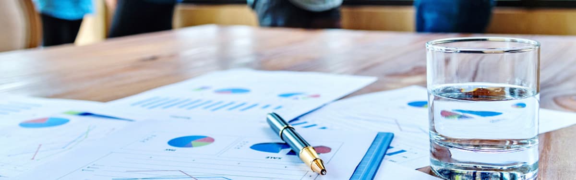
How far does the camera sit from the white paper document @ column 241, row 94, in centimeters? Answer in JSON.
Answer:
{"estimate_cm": 103.2}
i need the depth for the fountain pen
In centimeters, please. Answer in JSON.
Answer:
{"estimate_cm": 76.0}
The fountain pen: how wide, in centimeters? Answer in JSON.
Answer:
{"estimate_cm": 1.2}
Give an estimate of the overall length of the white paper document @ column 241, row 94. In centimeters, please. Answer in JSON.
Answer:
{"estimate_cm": 30.1}
